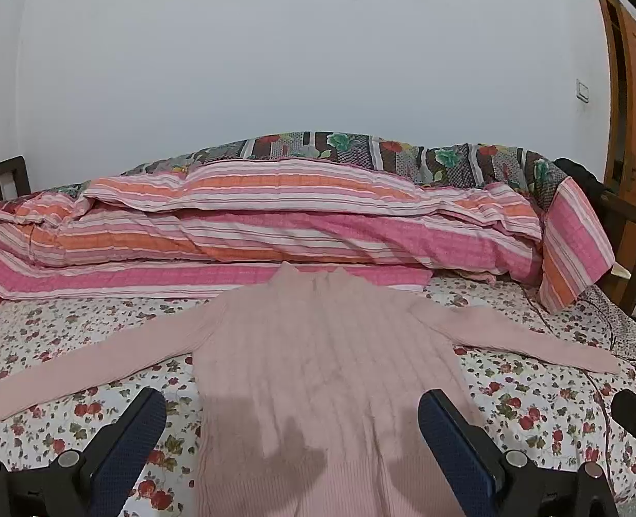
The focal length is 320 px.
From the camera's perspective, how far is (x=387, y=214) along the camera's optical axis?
622 millimetres

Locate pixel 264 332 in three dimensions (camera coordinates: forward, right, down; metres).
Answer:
(0.470, -0.082, 0.112)

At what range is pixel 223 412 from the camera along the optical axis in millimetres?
314

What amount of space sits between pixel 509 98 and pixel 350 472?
1.124 m

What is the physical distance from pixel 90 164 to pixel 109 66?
0.351 metres

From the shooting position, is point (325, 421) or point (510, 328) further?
point (510, 328)

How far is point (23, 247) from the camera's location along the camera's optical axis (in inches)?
21.20

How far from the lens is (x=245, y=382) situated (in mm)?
366

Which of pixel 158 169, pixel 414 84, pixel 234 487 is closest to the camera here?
pixel 234 487

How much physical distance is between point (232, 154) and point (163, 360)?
484 millimetres

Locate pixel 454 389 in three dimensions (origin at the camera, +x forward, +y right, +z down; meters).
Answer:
(0.354, 0.179, 0.161)

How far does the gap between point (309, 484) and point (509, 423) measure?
25.3cm

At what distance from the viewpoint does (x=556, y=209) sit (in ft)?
1.902

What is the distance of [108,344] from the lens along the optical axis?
39.8 centimetres

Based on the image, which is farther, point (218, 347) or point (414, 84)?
point (414, 84)

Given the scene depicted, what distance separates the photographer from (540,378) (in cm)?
36.9

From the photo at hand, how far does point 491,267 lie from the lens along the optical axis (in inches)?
25.68

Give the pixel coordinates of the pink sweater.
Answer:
(318,408)
